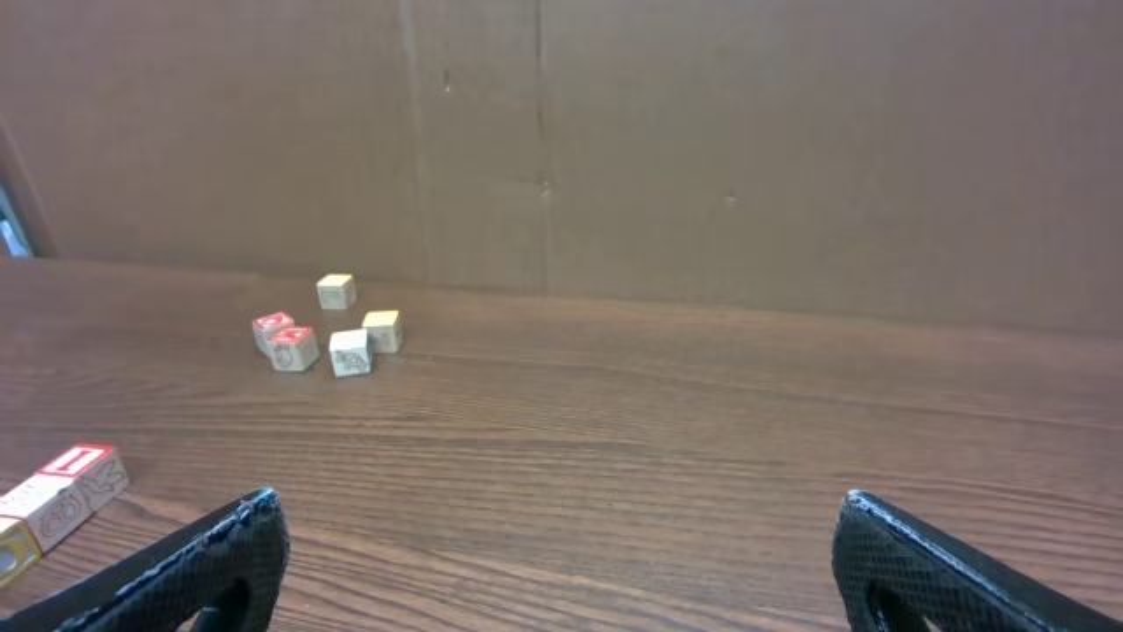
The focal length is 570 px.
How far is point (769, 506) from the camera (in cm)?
34.9
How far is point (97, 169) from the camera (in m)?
0.769
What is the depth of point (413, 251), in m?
0.681
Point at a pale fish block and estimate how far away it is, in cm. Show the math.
Location: (353, 360)
Edges: (347, 330), (353, 374)
Apparent span = √((353 − 347)² + (374 − 330)²) = 44 px
Actual span ≈ 3.8 cm
Distance = focal length × actual span / apparent span = 570 × 3.8 / 44 = 49.2 cm
